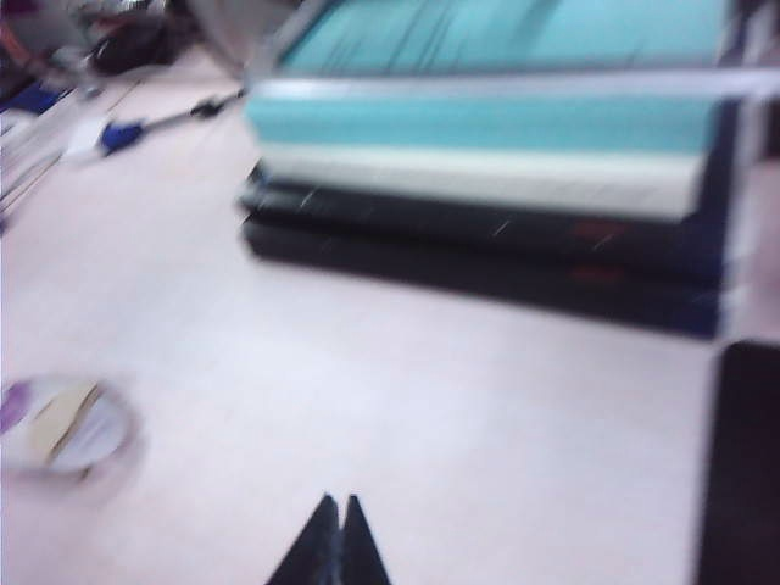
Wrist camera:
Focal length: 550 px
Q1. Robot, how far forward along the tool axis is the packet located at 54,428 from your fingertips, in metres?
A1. 0.15

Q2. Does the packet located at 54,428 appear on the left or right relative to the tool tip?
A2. left

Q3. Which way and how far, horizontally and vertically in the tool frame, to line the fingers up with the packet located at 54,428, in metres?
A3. 0.18 left, 0.14 down

